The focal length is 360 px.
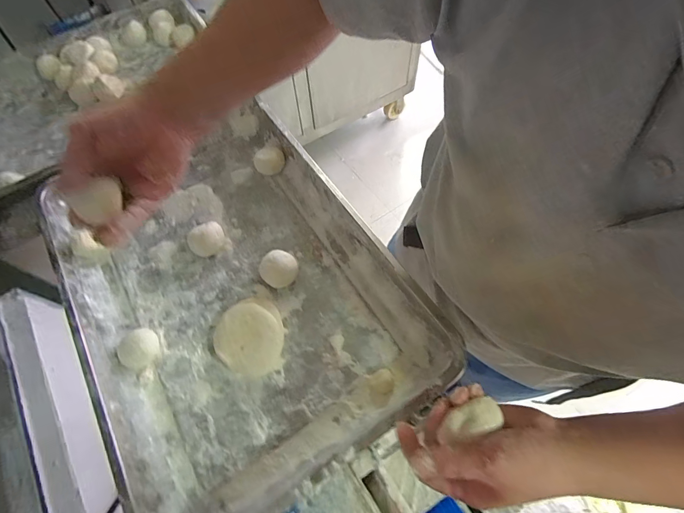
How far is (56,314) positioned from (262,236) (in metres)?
0.931

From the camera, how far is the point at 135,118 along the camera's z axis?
31.9 centimetres

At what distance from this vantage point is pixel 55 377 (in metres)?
0.992

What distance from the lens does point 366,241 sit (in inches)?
18.96

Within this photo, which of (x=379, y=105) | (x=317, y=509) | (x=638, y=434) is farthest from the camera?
(x=379, y=105)

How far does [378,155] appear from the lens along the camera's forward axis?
1.759m

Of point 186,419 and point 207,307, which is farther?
point 207,307

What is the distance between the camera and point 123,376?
1.495ft

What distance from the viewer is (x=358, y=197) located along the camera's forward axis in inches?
65.37

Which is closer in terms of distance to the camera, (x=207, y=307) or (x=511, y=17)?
(x=511, y=17)

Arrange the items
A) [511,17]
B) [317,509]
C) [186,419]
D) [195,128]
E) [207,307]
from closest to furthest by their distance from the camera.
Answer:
[511,17]
[195,128]
[317,509]
[186,419]
[207,307]

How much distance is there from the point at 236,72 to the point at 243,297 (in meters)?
0.288

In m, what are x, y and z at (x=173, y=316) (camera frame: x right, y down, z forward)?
(-0.237, 0.085, 0.500)

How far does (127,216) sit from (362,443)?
0.329 meters

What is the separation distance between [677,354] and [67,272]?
65.8 cm

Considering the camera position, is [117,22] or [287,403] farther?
[117,22]

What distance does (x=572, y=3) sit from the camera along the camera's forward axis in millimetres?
157

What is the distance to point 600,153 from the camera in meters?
0.175

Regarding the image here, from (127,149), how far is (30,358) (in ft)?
3.253

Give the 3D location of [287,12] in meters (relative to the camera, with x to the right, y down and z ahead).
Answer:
(-0.054, -0.239, 0.348)

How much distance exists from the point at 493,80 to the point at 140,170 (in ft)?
1.039

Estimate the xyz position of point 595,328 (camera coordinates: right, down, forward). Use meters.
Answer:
(0.189, 0.054, 0.266)

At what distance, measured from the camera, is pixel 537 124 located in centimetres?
20.1
